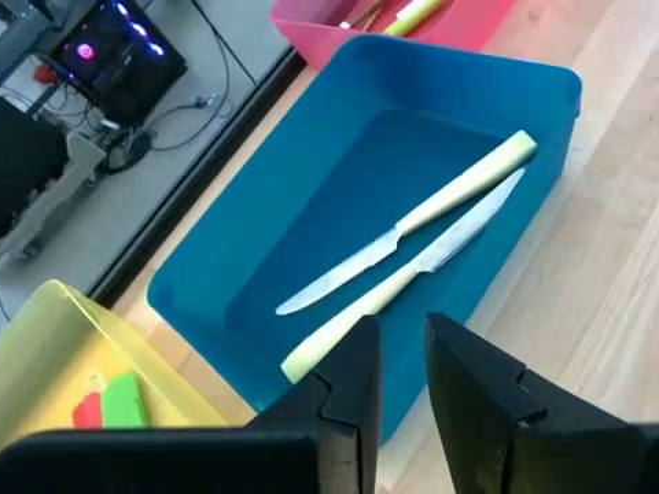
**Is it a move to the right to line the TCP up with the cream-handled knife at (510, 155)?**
Yes.

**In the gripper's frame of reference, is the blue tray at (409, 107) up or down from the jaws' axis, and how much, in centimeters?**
4.2 cm up.

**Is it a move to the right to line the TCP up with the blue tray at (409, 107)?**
Yes.

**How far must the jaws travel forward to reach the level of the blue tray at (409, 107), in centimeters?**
29.1 cm.

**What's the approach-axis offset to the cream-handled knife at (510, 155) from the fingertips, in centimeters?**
20.6 cm.

